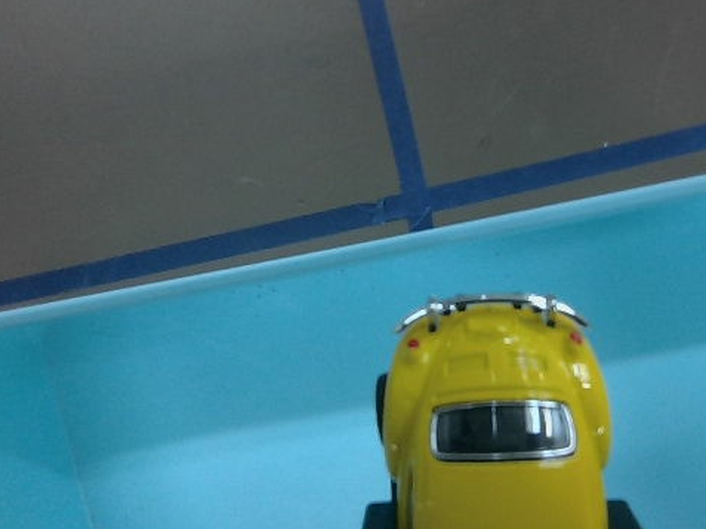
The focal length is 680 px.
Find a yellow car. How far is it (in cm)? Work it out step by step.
Location: (493, 411)
Edge pixels: (390, 471), (600, 471)
Span in pixels = 600 - 390 = 210 px
True span ≈ 4.3 cm
Depth = focal length × true span / span in pixels = 680 × 4.3 / 210 = 13.9 cm
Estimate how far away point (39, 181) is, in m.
0.28
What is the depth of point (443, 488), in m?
0.13
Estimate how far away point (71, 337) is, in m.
0.28
